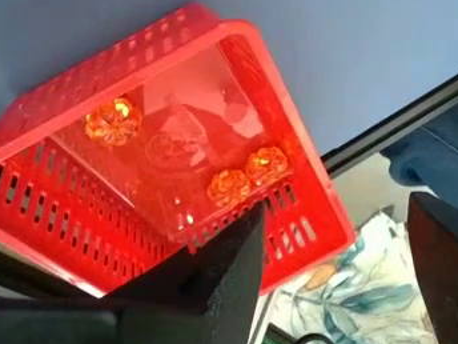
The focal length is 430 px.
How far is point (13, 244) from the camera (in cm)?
15.1
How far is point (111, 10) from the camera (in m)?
0.173
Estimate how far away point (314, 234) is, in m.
0.238
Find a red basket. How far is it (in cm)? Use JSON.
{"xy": [95, 206], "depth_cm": 20.4}
